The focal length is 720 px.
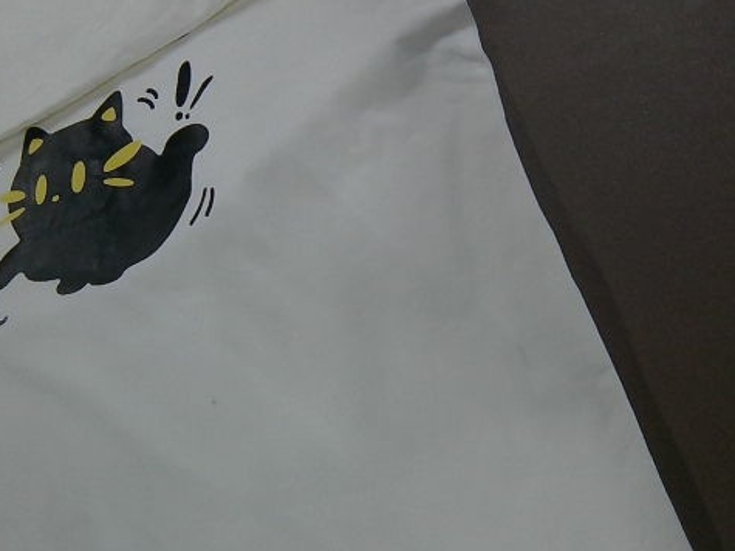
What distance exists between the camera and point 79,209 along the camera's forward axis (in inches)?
16.25

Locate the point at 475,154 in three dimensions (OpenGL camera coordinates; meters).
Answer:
(0.048, 0.054, -0.313)

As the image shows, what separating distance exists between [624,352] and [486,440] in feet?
0.208

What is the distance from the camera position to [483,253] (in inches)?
11.87

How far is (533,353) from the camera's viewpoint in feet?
0.928

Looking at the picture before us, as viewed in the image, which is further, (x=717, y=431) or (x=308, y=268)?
(x=308, y=268)

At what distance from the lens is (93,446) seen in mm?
369

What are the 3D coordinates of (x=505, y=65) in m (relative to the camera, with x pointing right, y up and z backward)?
(0.062, 0.095, -0.317)

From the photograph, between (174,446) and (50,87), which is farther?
(50,87)

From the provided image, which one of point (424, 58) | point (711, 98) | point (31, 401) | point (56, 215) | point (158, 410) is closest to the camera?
point (711, 98)

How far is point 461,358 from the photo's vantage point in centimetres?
29.5

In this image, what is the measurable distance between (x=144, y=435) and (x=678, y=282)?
0.254 m

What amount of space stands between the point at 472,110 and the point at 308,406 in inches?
5.96

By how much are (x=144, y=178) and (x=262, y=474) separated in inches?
6.90

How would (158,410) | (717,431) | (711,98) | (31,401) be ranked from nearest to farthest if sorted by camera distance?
1. (717,431)
2. (711,98)
3. (158,410)
4. (31,401)

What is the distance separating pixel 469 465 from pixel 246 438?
0.347 feet

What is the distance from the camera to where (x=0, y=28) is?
48.4cm

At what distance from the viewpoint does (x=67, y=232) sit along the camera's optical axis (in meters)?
0.413

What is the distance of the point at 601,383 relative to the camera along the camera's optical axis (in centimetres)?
26.9

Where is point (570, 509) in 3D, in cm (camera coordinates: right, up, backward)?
(7.5, -8.6, -26.5)

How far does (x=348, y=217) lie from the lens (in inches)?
13.13

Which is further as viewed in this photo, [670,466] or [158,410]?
[158,410]

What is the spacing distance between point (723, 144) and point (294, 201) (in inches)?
7.48
